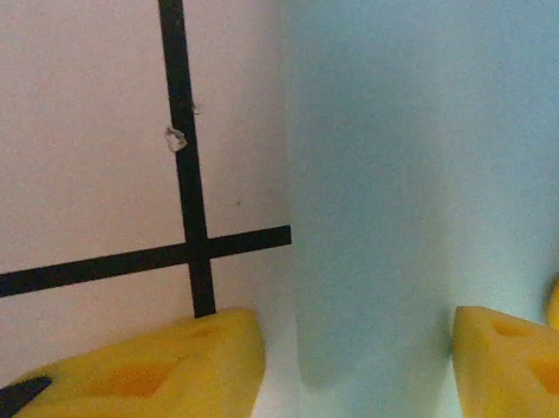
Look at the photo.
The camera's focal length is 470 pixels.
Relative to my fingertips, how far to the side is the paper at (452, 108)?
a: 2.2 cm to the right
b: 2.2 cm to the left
a: 2.2 cm to the right

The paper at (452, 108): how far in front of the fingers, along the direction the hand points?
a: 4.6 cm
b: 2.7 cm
b: 2.7 cm

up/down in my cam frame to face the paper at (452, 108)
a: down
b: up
b: up

